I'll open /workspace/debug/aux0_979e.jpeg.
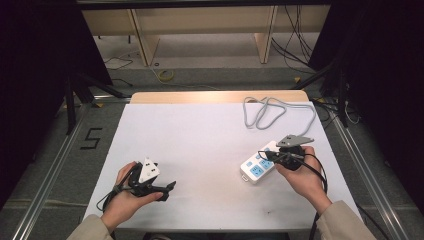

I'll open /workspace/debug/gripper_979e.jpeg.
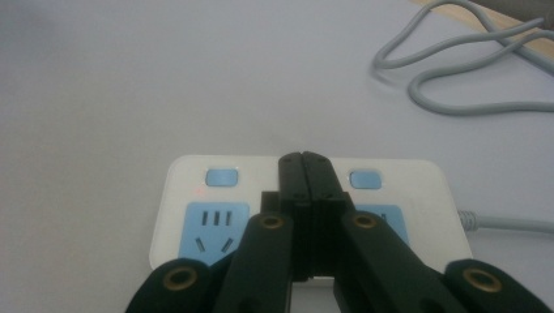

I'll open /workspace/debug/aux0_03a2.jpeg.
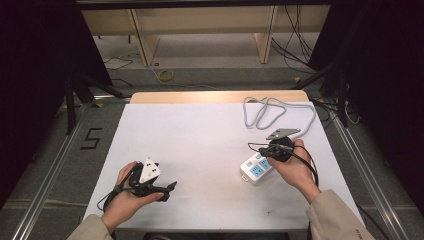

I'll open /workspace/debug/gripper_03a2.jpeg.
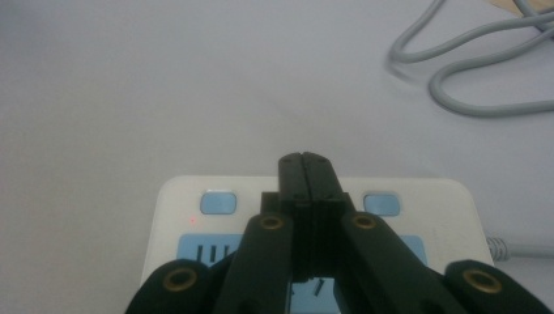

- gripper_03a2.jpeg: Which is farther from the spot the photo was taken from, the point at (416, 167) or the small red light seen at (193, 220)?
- The point at (416, 167)
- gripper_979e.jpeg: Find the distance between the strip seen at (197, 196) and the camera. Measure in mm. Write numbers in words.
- One hundred fifty-eight millimetres
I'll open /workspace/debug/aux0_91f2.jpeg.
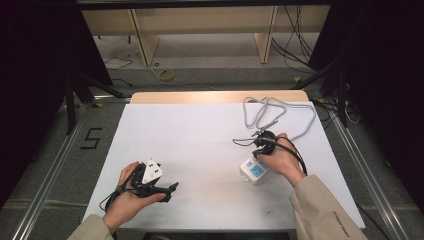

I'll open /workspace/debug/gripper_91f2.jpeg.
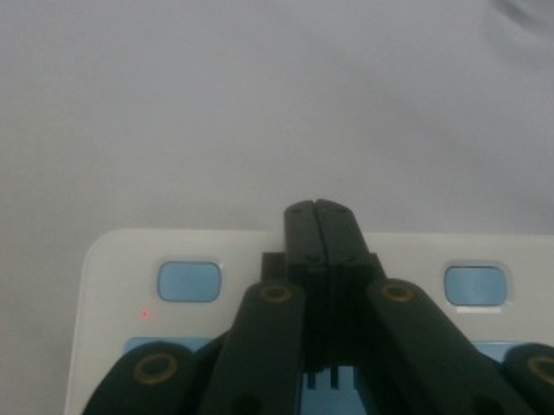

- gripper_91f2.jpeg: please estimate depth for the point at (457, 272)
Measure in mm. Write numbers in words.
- One hundred eleven millimetres
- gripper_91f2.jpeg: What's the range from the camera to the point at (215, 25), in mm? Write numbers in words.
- One hundred sixty-one millimetres
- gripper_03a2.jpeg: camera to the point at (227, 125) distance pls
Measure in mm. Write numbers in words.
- Two hundred two millimetres
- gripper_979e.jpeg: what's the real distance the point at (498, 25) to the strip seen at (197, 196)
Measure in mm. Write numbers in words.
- Three hundred sixty-five millimetres
